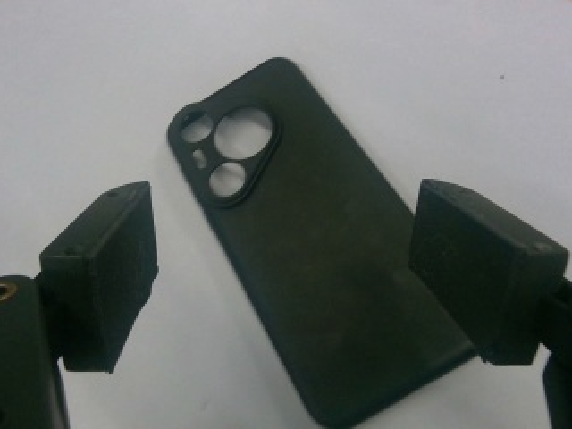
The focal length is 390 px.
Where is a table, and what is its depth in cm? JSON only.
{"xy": [13, 99], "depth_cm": 25.6}
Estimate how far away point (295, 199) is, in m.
0.174
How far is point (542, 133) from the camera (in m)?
0.168
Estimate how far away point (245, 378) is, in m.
0.163
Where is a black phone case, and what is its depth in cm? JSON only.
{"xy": [317, 260], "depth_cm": 16.3}
